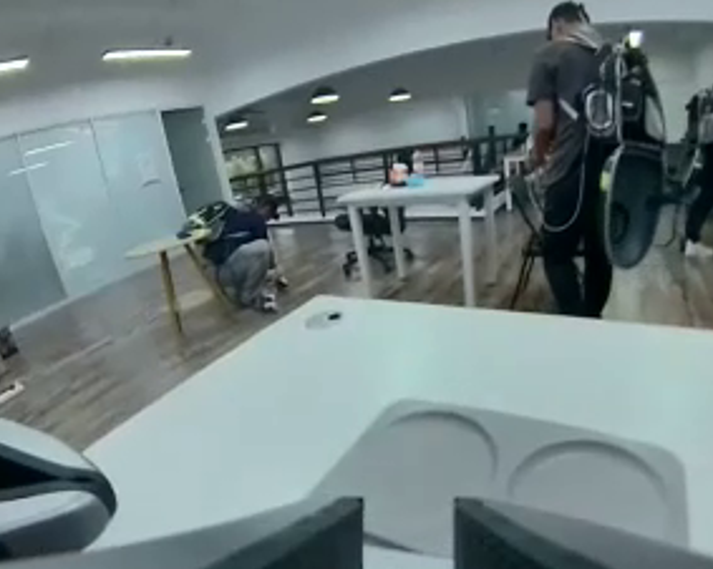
Range to pixel column 147, row 13? Reply in plain English. -> It's roughly 4.38 m from the lens.
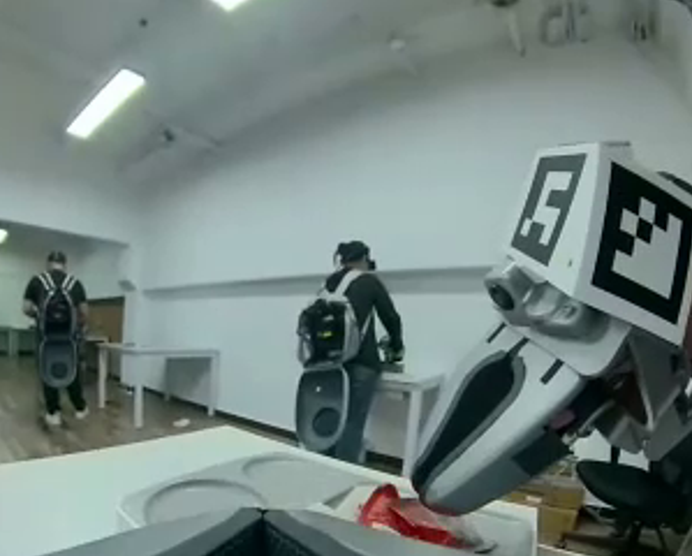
Range to pixel column 431, row 68? Reply in plain English. -> It's roughly 2.68 m from the lens.
